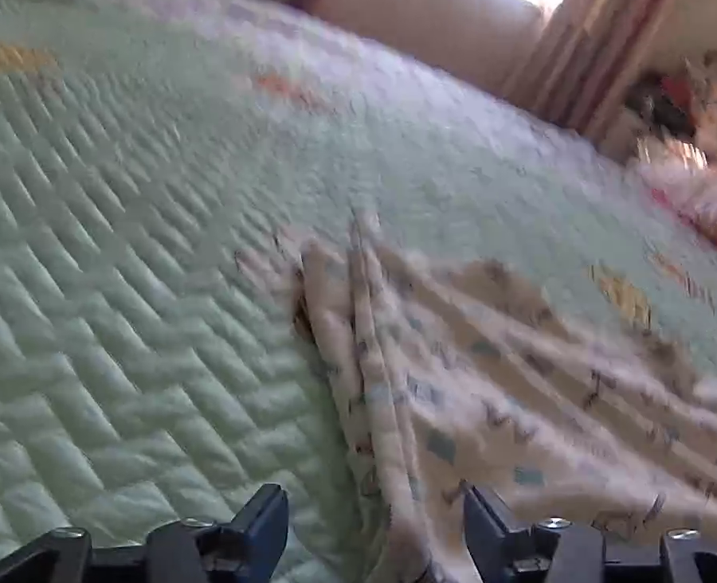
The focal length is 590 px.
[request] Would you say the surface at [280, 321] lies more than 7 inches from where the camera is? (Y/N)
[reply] Y.
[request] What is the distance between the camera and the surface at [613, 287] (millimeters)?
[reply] Approximately 540 millimeters.
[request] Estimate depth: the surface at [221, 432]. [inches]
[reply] Estimated at 8 inches.
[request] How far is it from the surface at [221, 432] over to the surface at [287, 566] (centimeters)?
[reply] It comes to 5 centimeters.
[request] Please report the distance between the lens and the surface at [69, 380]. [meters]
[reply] Maybe 0.18 meters.
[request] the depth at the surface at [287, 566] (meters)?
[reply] Approximately 0.16 meters.
